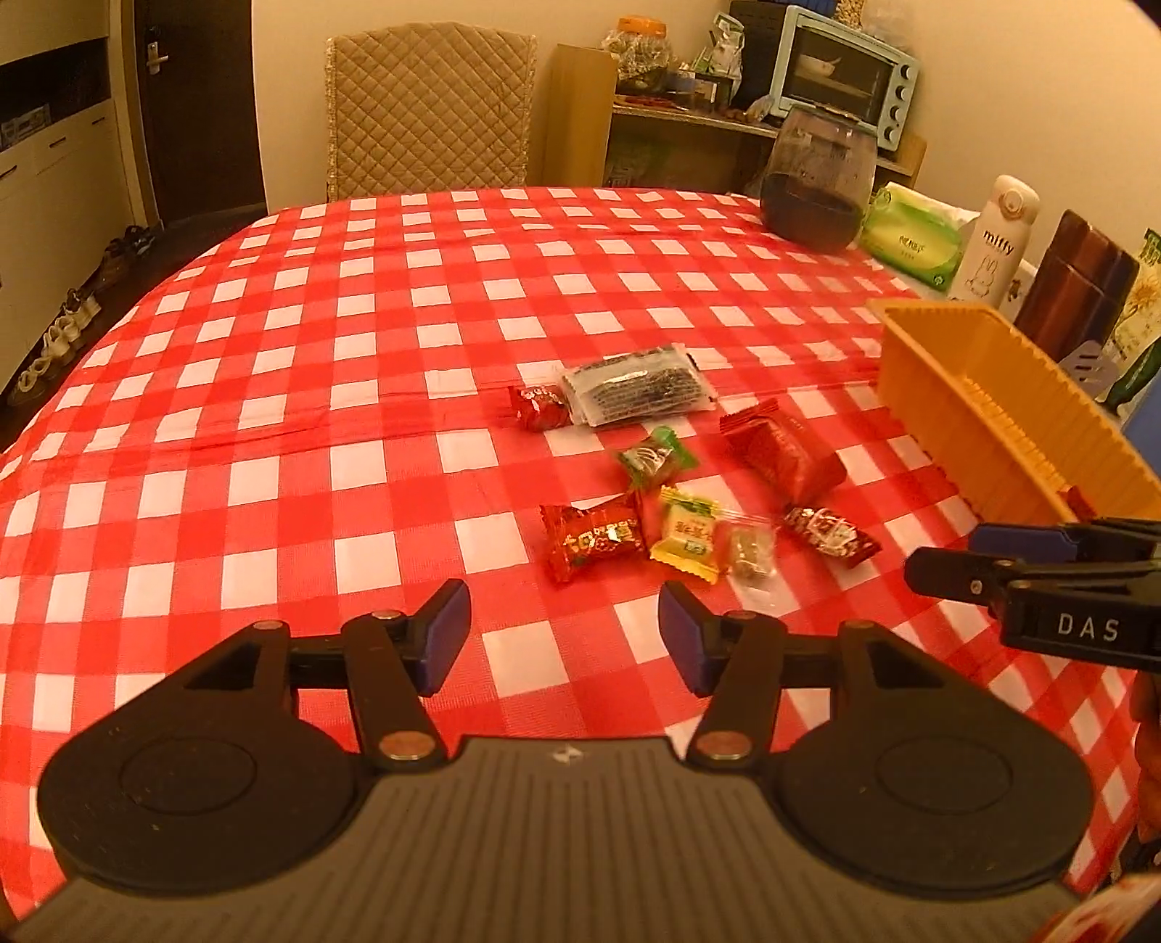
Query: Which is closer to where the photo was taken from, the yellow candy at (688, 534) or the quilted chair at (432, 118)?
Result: The yellow candy, by the look of it.
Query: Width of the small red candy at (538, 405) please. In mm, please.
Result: About 29 millimeters across.
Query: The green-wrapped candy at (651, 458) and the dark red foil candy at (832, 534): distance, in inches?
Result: Around 3.7 inches, point to point.
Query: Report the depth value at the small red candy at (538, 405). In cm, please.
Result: The small red candy at (538, 405) sits about 26.6 centimeters away.
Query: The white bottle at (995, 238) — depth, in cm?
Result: Its depth is about 40.8 centimeters.
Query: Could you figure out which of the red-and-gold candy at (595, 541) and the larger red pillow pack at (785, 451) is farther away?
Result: It would be the larger red pillow pack.
